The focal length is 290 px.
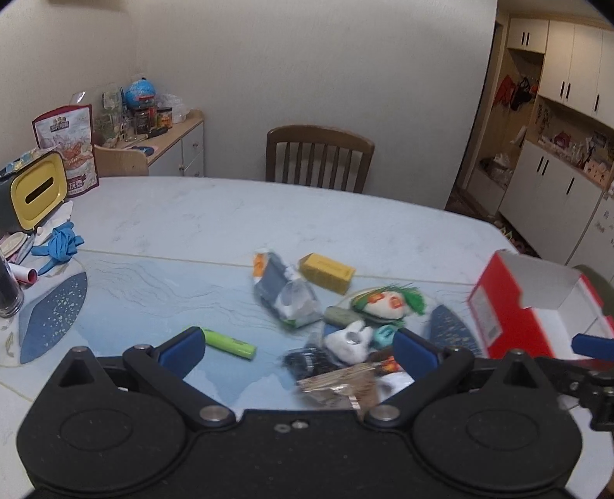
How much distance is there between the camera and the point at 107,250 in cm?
42.1

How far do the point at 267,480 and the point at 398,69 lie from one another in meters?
1.370

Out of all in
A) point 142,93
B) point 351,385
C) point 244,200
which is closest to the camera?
point 351,385

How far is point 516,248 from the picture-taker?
208.9cm

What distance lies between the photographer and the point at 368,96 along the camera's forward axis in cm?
112.7

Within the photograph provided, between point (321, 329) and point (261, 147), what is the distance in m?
1.078

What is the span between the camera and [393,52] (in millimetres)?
998

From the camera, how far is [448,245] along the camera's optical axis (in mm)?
578

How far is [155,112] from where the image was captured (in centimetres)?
91.2

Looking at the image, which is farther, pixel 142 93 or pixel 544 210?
pixel 544 210

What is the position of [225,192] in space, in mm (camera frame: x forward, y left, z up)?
(624, 183, 130)

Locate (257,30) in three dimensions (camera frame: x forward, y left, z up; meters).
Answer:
(0.925, 0.197, 0.907)

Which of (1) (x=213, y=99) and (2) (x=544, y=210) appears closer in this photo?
(1) (x=213, y=99)

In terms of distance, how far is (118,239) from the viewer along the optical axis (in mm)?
448

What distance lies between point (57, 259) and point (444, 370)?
0.555 metres

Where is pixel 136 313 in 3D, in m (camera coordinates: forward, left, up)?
(0.332, 0.228, -0.083)

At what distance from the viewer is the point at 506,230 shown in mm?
2197

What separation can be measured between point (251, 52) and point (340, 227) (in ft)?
3.064

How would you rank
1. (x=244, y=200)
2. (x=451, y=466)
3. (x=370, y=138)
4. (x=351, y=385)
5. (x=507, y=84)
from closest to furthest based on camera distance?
(x=451, y=466), (x=351, y=385), (x=244, y=200), (x=370, y=138), (x=507, y=84)

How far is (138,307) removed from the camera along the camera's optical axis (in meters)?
0.341

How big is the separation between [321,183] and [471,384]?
1.237 metres

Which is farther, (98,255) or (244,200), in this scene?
(244,200)

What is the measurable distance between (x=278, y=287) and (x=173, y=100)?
3.496 feet
